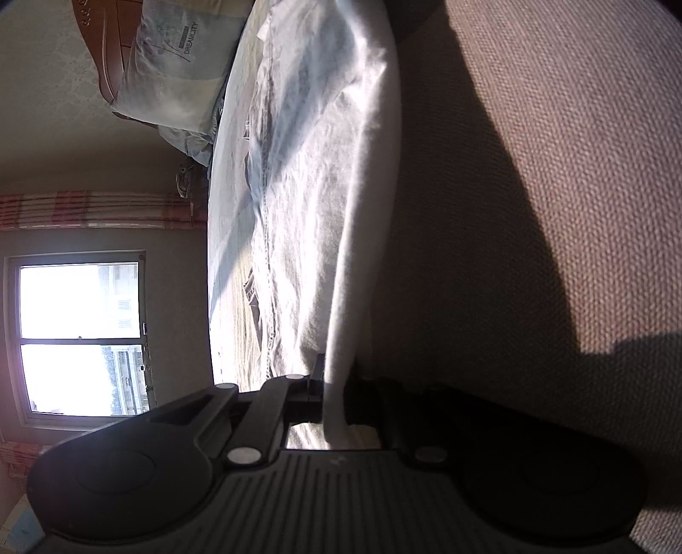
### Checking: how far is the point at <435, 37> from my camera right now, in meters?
Its depth is about 0.080 m.

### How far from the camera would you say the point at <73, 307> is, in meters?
Estimated at 1.828 m.

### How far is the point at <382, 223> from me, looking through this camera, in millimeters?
I'd say 99 mm.

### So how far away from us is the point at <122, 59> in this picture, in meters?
Estimated at 0.784 m.

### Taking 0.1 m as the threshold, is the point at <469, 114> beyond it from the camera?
No

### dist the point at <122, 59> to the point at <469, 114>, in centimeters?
I'd say 142.1 cm.

